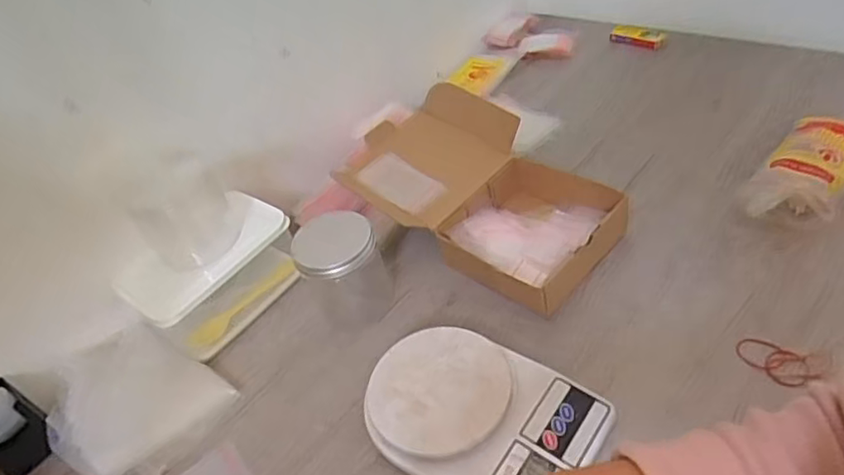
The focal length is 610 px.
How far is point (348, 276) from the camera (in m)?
0.633
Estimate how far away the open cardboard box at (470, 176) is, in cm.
72.9
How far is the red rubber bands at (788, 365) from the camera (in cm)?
54.9
